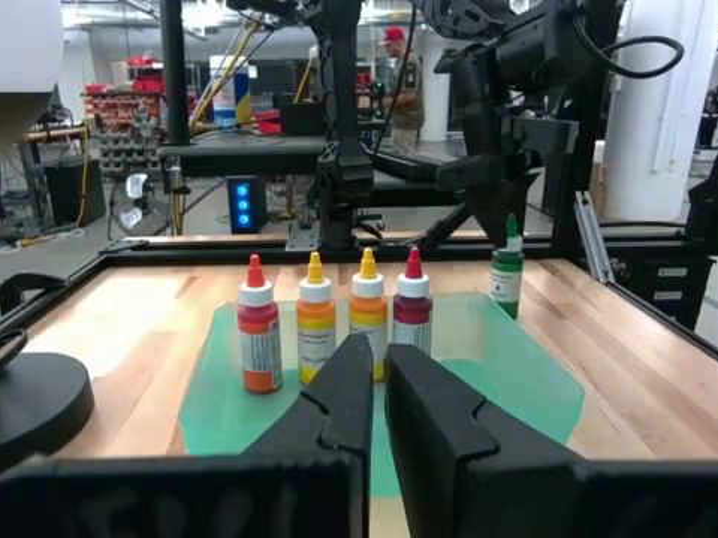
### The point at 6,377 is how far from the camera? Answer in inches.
16.3 inches

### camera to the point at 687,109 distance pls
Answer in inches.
135.3 inches

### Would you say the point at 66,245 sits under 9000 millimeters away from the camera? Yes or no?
yes

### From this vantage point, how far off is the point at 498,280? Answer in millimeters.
572 millimeters

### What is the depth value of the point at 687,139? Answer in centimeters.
351.3 centimeters

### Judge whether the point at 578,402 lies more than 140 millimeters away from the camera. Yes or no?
yes

